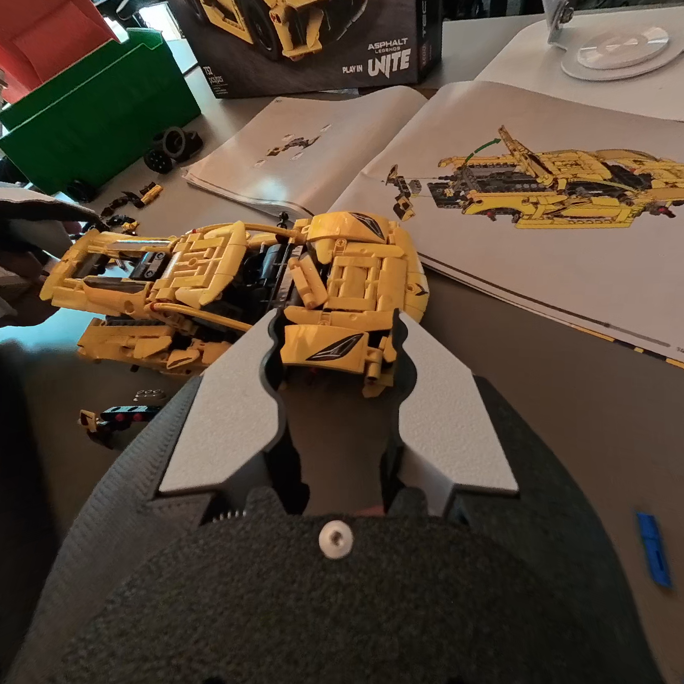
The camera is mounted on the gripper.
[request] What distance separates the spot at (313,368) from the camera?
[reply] The depth is 17.8 centimetres.
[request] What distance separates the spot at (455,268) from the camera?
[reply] The depth is 20.4 centimetres.
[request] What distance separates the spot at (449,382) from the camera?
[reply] The depth is 9.0 centimetres.
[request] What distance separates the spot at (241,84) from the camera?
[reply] The depth is 46.2 centimetres.
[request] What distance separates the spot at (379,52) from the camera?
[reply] The depth is 33.2 centimetres.
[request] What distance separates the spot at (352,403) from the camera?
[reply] The depth is 18.3 centimetres.
